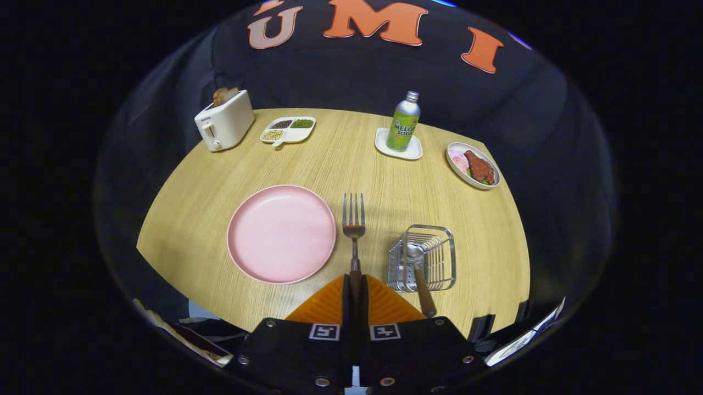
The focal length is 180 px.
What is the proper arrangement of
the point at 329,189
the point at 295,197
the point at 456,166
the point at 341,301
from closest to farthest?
the point at 341,301 < the point at 295,197 < the point at 329,189 < the point at 456,166

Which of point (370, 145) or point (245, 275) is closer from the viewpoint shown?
point (245, 275)

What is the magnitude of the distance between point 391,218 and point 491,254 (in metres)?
0.254

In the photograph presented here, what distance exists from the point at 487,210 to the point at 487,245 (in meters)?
0.111

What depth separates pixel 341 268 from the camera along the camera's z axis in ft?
0.913

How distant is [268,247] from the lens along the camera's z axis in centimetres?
28.3

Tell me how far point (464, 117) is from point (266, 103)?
92.9 cm

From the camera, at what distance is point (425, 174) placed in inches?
16.62

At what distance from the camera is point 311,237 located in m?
0.302

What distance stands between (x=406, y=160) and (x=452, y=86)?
44.1 centimetres

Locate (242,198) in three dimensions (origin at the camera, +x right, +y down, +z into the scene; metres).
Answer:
(-0.249, -0.016, 0.341)

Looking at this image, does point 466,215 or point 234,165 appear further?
point 234,165

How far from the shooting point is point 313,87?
0.585 metres

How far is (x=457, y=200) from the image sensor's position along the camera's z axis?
1.247 feet

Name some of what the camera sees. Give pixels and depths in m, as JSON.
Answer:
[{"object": "white toaster", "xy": [223, 121], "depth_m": 0.339}, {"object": "divided snack tray", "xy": [289, 131], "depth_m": 0.470}, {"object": "soda bottle", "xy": [404, 121], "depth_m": 0.367}, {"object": "pink plate", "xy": [281, 233], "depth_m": 0.302}, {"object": "small white coaster", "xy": [413, 150], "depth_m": 0.468}, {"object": "fork", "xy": [355, 230], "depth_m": 0.188}]

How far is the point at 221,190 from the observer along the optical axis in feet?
1.142

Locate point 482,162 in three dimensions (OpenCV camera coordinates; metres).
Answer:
(0.379, -0.146, 0.425)

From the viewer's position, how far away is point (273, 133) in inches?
18.27
